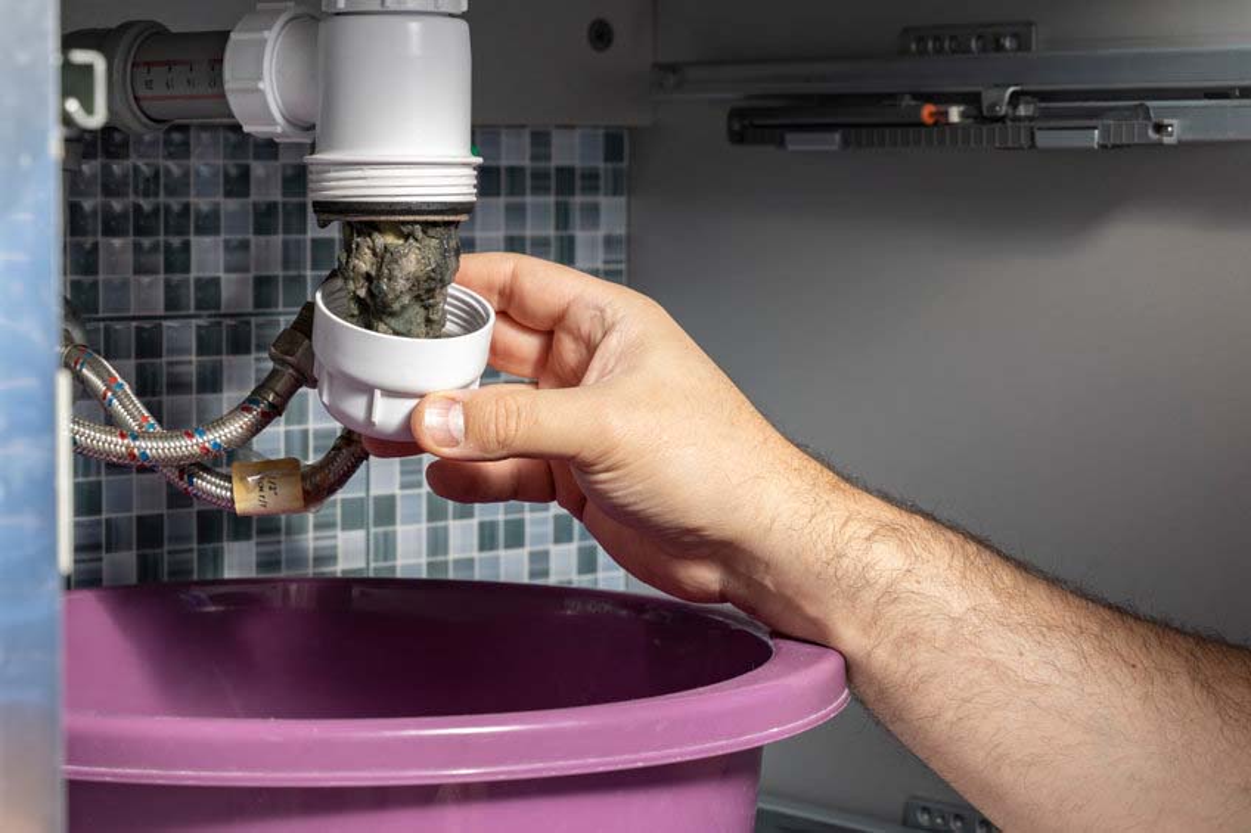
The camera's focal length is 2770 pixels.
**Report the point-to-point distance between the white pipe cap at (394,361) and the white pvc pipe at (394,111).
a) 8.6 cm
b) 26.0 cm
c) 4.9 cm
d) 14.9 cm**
a

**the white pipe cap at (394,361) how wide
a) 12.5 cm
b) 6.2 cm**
b

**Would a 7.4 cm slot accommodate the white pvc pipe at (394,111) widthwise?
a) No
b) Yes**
b

